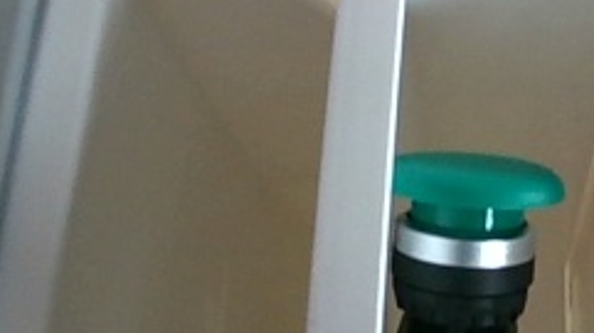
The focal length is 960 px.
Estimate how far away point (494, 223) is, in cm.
19.5
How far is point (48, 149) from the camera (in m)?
0.20
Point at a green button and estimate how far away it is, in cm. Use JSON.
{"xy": [476, 198], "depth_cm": 19.2}
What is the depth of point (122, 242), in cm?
22.1
